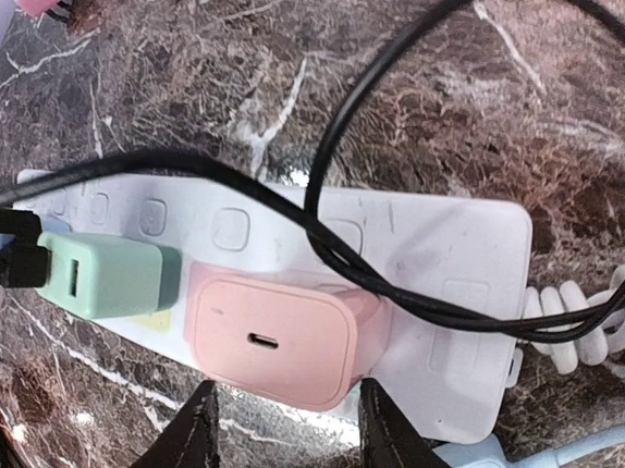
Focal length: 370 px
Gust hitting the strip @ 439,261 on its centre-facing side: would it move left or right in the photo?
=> right
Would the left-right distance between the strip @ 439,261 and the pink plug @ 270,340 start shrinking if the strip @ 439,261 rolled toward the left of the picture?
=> yes
